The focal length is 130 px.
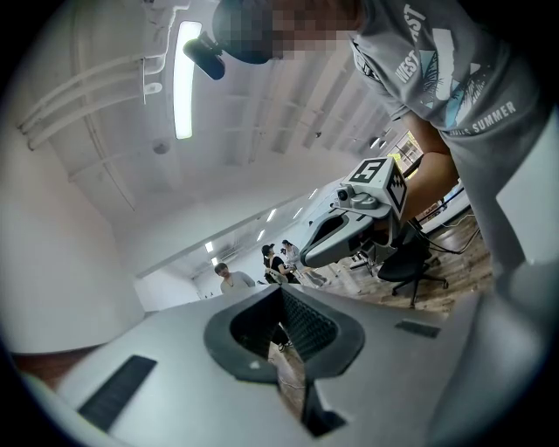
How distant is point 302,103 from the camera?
7.900 ft

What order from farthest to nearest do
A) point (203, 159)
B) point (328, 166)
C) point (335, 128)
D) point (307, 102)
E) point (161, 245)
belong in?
point (328, 166) → point (335, 128) → point (307, 102) → point (203, 159) → point (161, 245)

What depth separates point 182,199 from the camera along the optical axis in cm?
191.8

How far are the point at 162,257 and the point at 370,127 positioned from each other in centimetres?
780.1

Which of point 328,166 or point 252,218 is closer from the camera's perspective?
point 252,218

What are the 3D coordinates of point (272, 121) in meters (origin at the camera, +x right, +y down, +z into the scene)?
(-0.156, -2.172, 2.448)

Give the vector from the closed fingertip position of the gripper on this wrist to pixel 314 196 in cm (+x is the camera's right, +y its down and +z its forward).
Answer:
(181.1, -135.7, 658.5)

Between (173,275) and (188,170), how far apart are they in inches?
135.20

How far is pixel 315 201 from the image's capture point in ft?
22.177

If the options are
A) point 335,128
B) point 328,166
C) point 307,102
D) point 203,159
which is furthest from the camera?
point 328,166

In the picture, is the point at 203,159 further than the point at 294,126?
No

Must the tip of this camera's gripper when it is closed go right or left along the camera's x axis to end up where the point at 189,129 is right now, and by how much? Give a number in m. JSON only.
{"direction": "left", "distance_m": 0.995}

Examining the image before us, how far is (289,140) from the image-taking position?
3.194m

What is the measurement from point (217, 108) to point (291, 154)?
2.670 meters

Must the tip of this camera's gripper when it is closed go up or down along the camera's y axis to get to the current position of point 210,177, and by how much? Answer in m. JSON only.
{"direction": "up", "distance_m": 0.922}

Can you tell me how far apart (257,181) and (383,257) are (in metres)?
2.837

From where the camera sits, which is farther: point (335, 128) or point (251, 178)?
point (335, 128)

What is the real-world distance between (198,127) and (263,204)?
1753mm

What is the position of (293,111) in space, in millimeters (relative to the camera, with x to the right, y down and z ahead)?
(296, -2544, 2492)

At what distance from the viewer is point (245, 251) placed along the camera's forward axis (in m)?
6.432

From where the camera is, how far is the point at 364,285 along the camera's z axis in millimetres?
1934

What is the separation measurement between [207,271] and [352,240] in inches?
273.49

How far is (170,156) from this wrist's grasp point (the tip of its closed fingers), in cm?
255.6

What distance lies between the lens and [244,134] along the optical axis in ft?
7.446

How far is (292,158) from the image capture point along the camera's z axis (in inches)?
148.06

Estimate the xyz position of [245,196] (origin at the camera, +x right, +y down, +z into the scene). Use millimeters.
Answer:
(-658, -478, 2455)

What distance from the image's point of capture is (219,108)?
157.8 centimetres
